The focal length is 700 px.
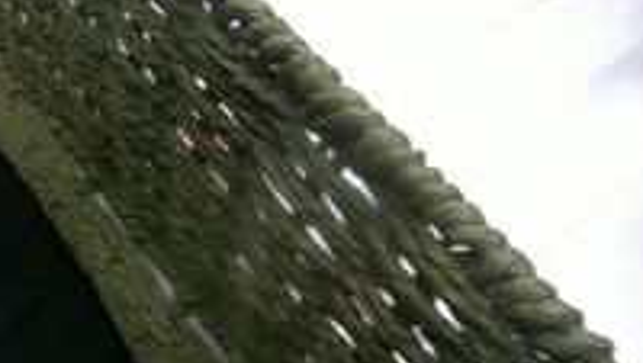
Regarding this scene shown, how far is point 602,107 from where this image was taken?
0.990 ft

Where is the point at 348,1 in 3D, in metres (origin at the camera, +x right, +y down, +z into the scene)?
(0.011, -0.077, 0.310)

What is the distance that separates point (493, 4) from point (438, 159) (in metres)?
0.101

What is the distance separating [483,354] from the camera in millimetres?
103

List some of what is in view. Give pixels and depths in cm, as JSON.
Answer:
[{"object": "woven wall", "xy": [332, 258], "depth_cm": 12.9}]

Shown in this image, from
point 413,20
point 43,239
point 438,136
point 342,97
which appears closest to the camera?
point 342,97

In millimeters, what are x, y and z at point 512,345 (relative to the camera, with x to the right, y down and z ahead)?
(27, 24, 99)

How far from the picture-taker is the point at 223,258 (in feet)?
0.553

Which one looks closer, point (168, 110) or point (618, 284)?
point (168, 110)

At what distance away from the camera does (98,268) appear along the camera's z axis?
0.209m

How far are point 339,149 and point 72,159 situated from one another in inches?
5.74

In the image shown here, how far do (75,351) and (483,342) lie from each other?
0.370 feet

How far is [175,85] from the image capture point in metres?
0.149

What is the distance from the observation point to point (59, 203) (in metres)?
0.221

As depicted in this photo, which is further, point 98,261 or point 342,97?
point 98,261

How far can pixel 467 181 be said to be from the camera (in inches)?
10.32

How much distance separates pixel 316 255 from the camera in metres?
0.131
